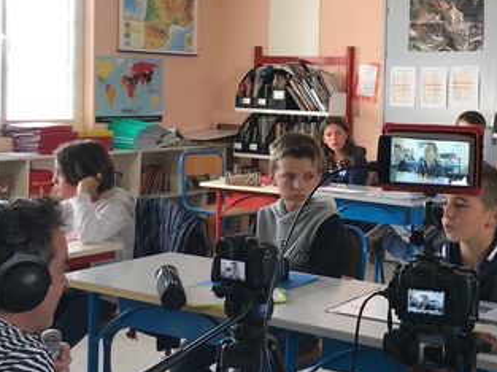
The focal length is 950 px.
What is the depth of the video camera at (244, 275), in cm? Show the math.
Endpoints: (233, 235), (233, 315)
Actual size ~ 15.5 cm
Size in the image = 315 - 235 = 80 px
Distance = focal length * actual size / size in the image = 950 * 15.5 / 80 = 184.1 cm
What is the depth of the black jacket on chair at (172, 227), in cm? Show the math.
Endpoints: (135, 227), (206, 227)
Actual size ~ 26.5 cm
Size in the image = 206 - 135 = 71 px
Distance = focal length * actual size / size in the image = 950 * 26.5 / 71 = 354.6 cm
